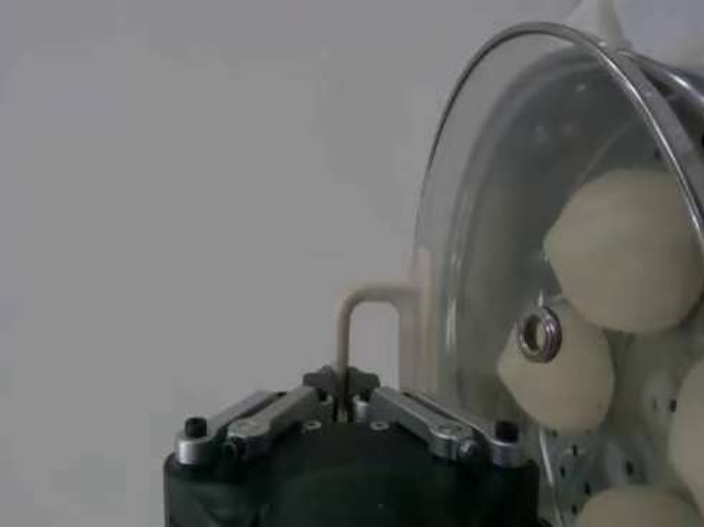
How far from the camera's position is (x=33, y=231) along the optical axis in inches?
20.51

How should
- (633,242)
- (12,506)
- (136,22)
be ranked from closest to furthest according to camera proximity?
(633,242), (12,506), (136,22)

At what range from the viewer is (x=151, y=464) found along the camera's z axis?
19.81 inches

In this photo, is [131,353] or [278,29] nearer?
[131,353]

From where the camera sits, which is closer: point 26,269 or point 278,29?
point 26,269

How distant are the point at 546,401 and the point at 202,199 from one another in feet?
1.355

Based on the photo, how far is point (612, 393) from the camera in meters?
0.282

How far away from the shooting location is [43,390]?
0.503 metres

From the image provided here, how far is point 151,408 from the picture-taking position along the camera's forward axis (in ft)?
1.671

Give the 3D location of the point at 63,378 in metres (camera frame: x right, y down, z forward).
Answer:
(-0.328, 0.131, 0.507)

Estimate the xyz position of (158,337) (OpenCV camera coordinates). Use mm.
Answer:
(-220, 84, 519)

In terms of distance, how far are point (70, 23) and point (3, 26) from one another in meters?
0.085

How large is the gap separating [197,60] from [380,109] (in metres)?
0.229

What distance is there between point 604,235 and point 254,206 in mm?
400

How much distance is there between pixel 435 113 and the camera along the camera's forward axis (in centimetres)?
57.3

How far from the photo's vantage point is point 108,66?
0.550 metres

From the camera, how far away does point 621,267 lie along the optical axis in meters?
0.214
